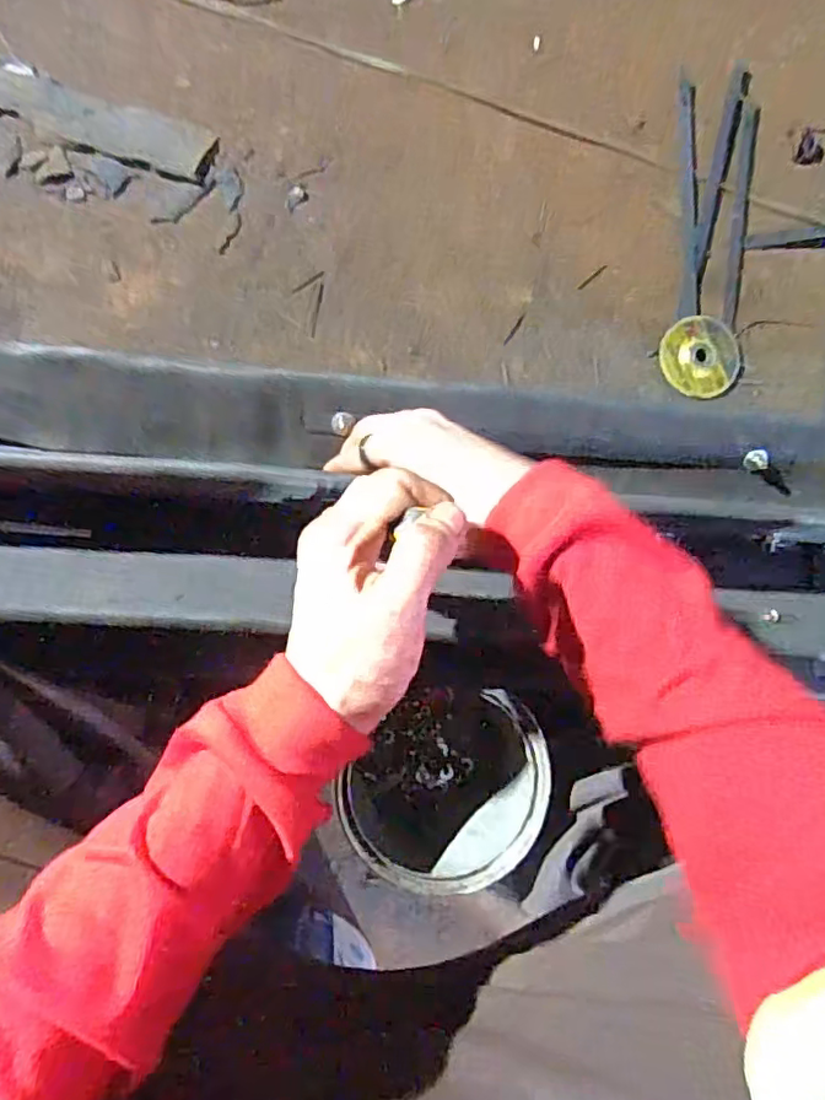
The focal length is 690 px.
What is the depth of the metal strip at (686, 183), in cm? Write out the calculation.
Opposite edges: (689, 81), (688, 317)
Physical span ≈ 28.0 cm
Span in pixels = √((689 − 688)² + (317 − 81)²) = 236 px
Distance from the camera = focal length × physical span ÷ span in pixels = 690 × 28.0 ÷ 236 = 81.9 cm
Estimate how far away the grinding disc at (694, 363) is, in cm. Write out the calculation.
Opposite edges: (657, 357), (742, 357)
Physical span ≈ 9.9 cm
Span in pixels = 742 − 657 = 85 px
Distance from the camera = focal length × physical span ÷ span in pixels = 690 × 9.9 ÷ 85 = 80.4 cm
